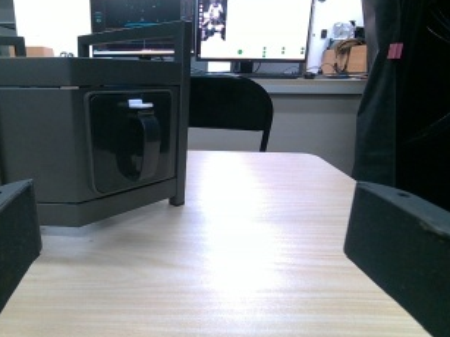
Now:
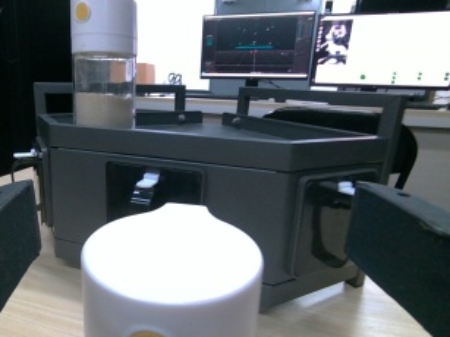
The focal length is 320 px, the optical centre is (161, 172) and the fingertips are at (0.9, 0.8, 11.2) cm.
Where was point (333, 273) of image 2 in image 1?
[147, 191]
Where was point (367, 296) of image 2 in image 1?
[184, 211]
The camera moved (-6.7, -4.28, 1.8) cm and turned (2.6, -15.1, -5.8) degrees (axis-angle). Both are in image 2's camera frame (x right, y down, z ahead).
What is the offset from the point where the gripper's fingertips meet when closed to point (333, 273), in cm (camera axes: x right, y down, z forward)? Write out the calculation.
In image 1: (147, 191)
Lens distortion: small
Without the rotation = (147, 191) rotated by (-2.6, 15.1, 5.8) degrees = (230, 209)
Disparity in x = 230 - 333 = -103 px
Pixels from centre = 230 - 161 = 69 px
Depth = (focal length · move right - pixels from centre · move ahead) / disparity = (320 · (-6.7) - 69 · 1.8) / (-103) = (-2144 - 124.2) / (-103) = -2268.2 / (-103) = 22.0 cm
Right of the camera ≈ 12.0 cm
Down from the camera ≈ 7.0 cm
Offset = (right, down, depth) - fingertips = (12.0, 7.0, 22.0) - (0.9, 0.8, 11.2) = (11.1, 6.2, 10.8) cm
Between the fingers? no
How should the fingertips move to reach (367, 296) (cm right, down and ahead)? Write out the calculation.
In image 1: (184, 211)
Lens distortion: small
Without the rotation = (184, 211) rotated by (-2.6, 15.1, 5.8) degrees = (268, 235)
Disparity in x = 268 - 367 = -99 px
Pixels from centre = 268 - 161 = 107 px
Depth = (focal length · move right - pixels from centre · move ahead) / disparity = (320 · (-6.7) - 107 · 1.8) / (-99) = (-2144 - 192.6) / (-99) = -2336.6 / (-99) = 23.6 cm
Right of the camera ≈ 15.4 cm
Down from the camera ≈ 9.2 cm
Offset = (right, down, depth) - fingertips = (15.4, 9.2, 23.6) - (0.9, 0.8, 11.2) = (14.5, 8.4, 12.4) cm
Between the fingers? no
